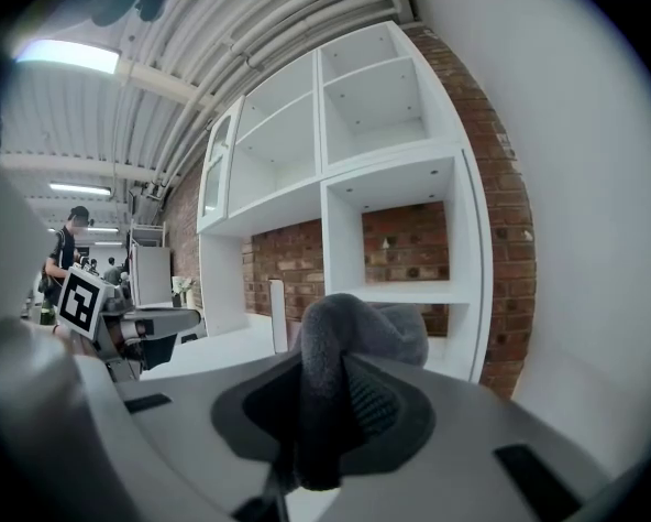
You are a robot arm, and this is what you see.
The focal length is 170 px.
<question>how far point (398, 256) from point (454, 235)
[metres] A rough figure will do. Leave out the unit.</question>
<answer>0.25</answer>
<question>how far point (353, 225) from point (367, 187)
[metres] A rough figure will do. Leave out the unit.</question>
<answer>0.14</answer>
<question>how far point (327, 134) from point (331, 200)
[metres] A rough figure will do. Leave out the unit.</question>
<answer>0.17</answer>
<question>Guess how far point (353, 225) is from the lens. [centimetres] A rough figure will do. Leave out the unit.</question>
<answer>47</answer>
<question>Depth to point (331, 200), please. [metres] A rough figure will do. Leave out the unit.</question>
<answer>0.36</answer>
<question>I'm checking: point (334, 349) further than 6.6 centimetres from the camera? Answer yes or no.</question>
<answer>yes</answer>
